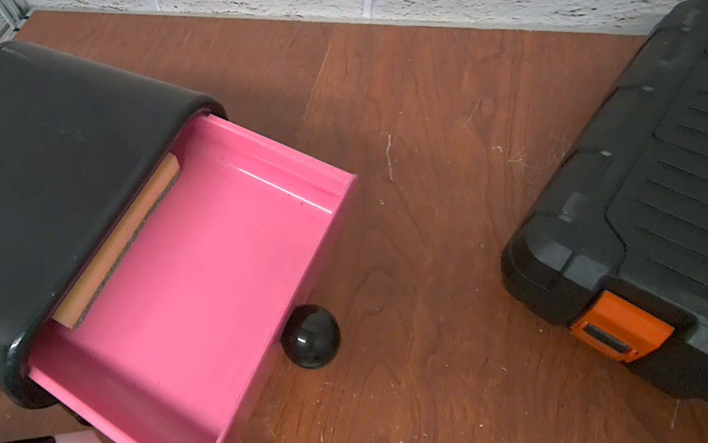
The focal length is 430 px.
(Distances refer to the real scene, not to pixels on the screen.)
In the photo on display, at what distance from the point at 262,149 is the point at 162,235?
8.0 cm

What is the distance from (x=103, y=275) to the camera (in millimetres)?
212

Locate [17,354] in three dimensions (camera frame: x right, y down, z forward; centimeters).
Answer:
(-15.9, 5.9, 17.4)

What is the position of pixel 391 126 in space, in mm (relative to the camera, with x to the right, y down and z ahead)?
(32, -90, 467)

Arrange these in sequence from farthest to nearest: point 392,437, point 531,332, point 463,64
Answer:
1. point 463,64
2. point 531,332
3. point 392,437

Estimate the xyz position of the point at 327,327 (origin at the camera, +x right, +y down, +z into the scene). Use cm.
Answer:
(-1.7, 5.5, 24.4)

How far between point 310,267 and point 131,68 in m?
0.44

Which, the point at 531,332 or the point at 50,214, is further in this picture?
the point at 531,332

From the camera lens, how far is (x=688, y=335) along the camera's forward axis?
28.8cm

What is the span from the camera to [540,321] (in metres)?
0.37

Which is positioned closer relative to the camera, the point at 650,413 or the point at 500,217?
the point at 650,413

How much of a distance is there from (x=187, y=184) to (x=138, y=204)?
47mm

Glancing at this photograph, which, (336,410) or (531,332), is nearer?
(336,410)

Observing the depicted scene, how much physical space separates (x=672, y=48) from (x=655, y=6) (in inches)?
5.98

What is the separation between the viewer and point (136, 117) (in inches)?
9.29

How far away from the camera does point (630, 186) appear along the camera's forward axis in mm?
332

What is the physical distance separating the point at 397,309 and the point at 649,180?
0.18 metres

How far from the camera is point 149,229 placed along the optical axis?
0.822 ft

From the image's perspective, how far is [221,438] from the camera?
0.20m

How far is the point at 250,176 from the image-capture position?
0.28m

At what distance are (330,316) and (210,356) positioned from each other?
2.78 inches

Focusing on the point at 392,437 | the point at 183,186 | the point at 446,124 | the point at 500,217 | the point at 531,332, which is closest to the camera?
the point at 183,186

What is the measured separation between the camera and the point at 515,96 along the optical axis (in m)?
0.48
